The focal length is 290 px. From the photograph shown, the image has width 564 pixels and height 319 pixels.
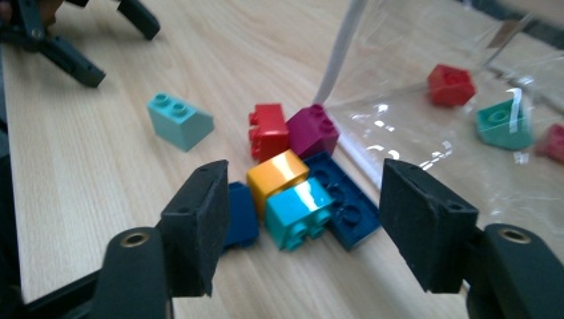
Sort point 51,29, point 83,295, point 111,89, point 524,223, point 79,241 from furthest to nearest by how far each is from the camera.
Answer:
point 51,29 → point 111,89 → point 524,223 → point 79,241 → point 83,295

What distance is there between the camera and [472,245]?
0.233 feet

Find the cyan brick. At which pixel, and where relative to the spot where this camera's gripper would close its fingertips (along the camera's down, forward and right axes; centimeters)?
(299,213), offset (2.2, 3.9, 0.1)

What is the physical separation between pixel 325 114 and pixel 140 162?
134mm

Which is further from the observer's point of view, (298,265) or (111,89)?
(111,89)

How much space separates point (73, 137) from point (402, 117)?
26.5 centimetres

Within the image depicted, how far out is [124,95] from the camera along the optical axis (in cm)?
24.4

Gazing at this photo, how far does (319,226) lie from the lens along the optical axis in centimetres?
16.8

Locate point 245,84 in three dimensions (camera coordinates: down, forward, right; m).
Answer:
(-0.070, 0.270, -0.034)

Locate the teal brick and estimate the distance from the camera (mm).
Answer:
[180, 121], 190 mm

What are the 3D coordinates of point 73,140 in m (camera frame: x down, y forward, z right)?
(-0.014, 0.207, -0.150)

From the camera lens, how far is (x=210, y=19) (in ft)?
1.132

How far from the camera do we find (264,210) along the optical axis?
0.168 metres

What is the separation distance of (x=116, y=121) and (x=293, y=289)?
18.0 centimetres

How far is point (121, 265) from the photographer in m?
0.057

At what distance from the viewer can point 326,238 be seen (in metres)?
0.178

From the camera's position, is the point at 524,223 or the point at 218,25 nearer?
the point at 524,223

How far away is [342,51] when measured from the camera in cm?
20.1

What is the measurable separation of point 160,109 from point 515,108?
28.5cm
